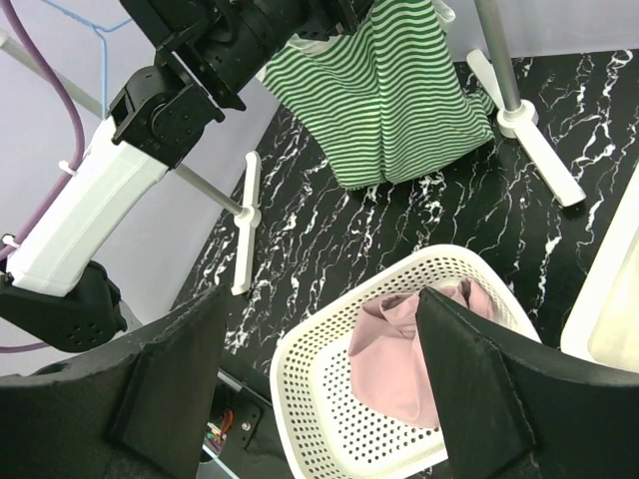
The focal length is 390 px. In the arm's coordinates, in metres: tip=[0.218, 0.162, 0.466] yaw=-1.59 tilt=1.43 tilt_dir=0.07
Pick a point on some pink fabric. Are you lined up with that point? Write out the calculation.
Pink fabric: pixel (389, 374)
Going straight down, the gripper lands at: (511, 415)
Error right in the picture ≈ -0.131 m
Error up in the picture ≈ 0.053 m
Picture right, in the arm's axes = (cos(yaw), sin(yaw)) = (cos(-1.59), sin(-1.59)) = (-0.019, -1.000)
Picture up, in the arm's axes = (-sin(yaw), cos(yaw)) = (1.000, -0.019)
Move = error right × picture right + error up × picture up = -0.131 × (-0.019, -1.000) + 0.053 × (1.000, -0.019) = (0.055, 0.130) m
New position = tip + move = (0.218, 0.162) + (0.055, 0.130) = (0.273, 0.292) m
Length of the move = √(0.055² + 0.130²) = 0.141 m
Lined up (within 0.02 m)? 0.141 ≥ 0.02, so no
